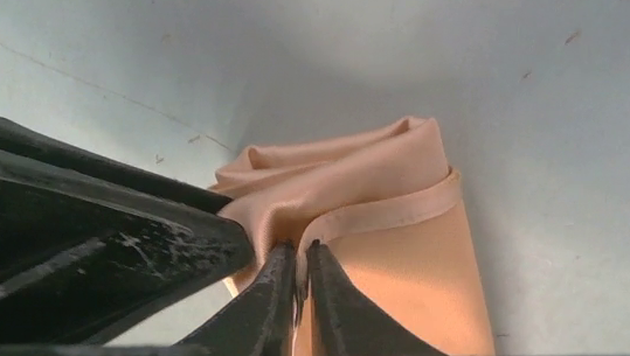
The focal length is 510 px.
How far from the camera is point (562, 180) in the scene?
0.487 feet

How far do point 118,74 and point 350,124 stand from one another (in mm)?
94

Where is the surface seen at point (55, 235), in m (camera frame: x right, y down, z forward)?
(-0.061, 0.014, 0.117)

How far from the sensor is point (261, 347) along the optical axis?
0.075 meters

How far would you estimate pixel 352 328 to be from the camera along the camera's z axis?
84 mm

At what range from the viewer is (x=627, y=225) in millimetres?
146

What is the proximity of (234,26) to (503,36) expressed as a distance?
0.282ft

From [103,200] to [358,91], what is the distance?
84 mm

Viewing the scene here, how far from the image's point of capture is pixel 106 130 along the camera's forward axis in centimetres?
20.3

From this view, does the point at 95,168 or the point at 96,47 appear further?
the point at 96,47

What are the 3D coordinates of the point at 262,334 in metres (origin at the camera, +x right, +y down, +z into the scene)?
(-0.009, 0.025, 0.081)

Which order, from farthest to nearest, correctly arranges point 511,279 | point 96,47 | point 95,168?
1. point 96,47
2. point 511,279
3. point 95,168

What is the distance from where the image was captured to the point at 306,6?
6.36 inches

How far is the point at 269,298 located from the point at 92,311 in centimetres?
5.4

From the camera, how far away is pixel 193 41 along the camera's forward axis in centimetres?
17.9

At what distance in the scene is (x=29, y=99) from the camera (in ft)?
0.702

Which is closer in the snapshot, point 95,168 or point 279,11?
point 95,168

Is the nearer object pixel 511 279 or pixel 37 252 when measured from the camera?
pixel 37 252

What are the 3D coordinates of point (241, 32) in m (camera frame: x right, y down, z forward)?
(-0.025, -0.049, 0.172)

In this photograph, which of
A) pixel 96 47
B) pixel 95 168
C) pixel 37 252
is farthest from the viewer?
pixel 96 47

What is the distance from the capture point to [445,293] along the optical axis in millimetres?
157

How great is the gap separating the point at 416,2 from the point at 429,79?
0.023 meters

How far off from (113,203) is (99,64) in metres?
0.097
